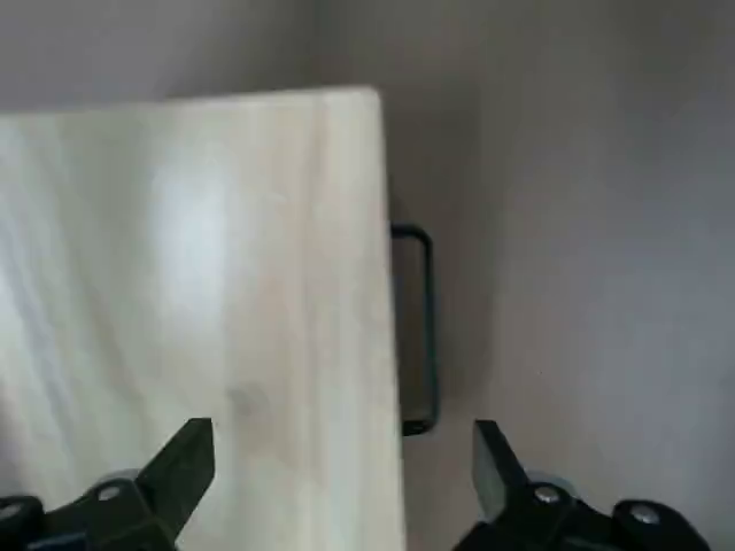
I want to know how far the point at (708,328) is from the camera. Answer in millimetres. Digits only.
484

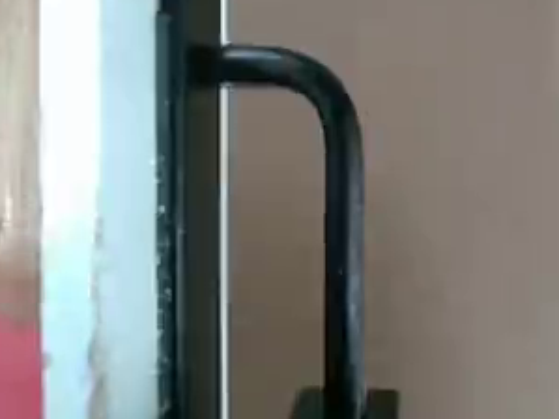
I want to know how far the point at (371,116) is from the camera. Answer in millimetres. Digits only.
293

